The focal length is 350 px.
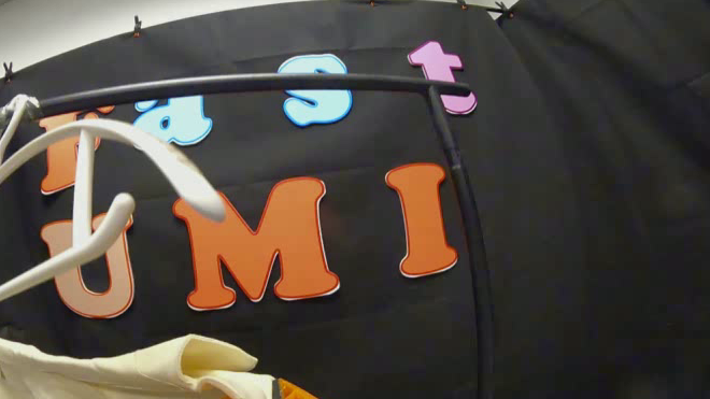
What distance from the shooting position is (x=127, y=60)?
0.902 meters

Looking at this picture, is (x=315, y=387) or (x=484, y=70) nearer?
(x=315, y=387)

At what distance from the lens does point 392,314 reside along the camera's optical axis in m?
0.833

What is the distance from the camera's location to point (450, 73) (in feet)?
3.480

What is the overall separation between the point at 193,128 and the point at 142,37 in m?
0.539

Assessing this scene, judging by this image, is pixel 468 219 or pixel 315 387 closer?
pixel 468 219

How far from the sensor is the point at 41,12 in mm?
939

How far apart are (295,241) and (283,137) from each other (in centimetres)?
31.7

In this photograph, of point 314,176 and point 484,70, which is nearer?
point 314,176

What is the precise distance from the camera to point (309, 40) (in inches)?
39.92

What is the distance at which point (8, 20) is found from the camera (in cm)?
87.2

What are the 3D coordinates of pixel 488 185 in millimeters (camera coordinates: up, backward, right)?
(51, -994, 413)

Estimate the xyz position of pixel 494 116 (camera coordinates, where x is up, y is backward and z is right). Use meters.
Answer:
(0.308, -1.062, 0.483)

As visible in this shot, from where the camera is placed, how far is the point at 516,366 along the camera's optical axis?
89.2 cm

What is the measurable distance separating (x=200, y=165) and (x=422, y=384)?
913mm

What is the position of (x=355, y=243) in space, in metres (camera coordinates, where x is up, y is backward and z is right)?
(-0.123, -0.850, 0.004)

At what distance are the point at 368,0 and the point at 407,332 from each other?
4.171ft

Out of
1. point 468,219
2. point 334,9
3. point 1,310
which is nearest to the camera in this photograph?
point 468,219

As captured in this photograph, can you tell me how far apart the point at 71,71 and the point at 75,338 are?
1069mm

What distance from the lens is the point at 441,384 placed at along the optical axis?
82.5 cm

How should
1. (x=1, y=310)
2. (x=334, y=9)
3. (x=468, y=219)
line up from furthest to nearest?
(x=334, y=9) > (x=1, y=310) > (x=468, y=219)

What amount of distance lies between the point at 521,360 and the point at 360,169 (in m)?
0.847

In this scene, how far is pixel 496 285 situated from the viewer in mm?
930
